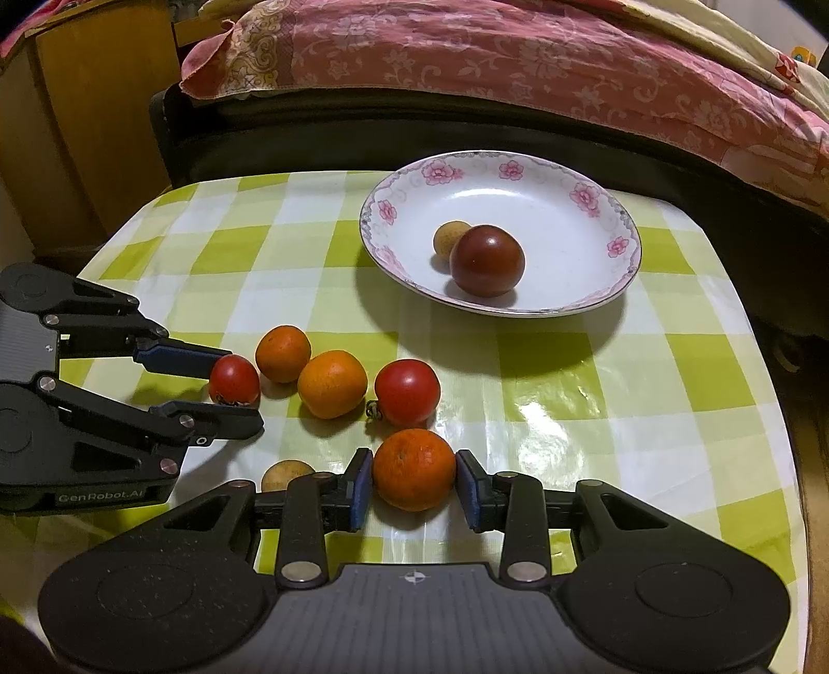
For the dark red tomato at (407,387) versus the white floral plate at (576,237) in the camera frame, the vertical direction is down.
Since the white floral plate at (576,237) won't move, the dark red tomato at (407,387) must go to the right in the image to meet it.
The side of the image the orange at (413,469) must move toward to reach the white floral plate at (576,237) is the right.
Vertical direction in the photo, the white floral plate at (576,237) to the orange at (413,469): down.
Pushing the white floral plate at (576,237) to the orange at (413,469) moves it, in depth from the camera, closer
